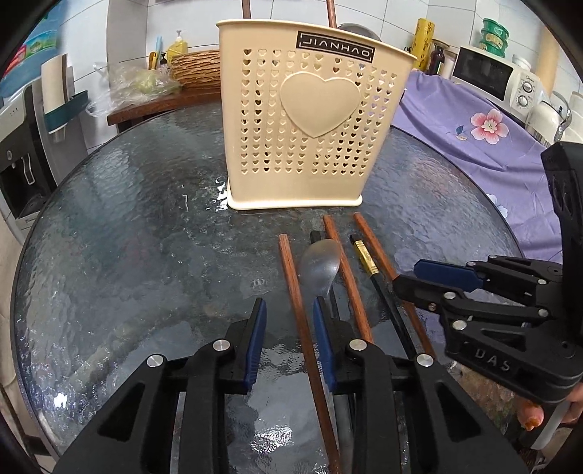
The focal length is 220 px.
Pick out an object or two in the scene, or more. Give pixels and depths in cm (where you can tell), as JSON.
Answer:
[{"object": "round glass table", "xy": [128, 237]}, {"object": "cream utensil holder", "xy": [310, 139], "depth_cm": 15.5}, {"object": "water dispenser", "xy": [22, 153]}, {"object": "purple flowered cloth", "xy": [474, 120]}, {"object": "metal spoon", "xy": [321, 263], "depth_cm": 14.4}, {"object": "microwave", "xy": [496, 77]}]

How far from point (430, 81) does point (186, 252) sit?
1168 mm

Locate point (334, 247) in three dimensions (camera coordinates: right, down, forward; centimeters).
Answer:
(3.0, 0.1, 15.2)

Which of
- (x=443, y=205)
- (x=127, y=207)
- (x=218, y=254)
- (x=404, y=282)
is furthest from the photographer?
(x=443, y=205)

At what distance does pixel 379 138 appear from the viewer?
16.2cm

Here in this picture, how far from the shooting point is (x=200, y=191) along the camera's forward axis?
211mm

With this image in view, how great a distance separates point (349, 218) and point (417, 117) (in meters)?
0.690

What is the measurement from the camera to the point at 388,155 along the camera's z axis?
330mm

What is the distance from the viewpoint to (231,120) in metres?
0.133

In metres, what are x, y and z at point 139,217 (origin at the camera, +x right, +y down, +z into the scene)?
(-0.146, -0.027, 0.179)

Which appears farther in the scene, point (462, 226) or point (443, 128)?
point (443, 128)

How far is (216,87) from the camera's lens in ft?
1.855

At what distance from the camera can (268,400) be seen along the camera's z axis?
0.102 m

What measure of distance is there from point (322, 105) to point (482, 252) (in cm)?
25.5

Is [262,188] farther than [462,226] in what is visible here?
No

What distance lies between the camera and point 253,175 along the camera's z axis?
175mm

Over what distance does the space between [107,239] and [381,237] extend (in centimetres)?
25.8

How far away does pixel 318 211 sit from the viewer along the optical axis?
0.680 feet
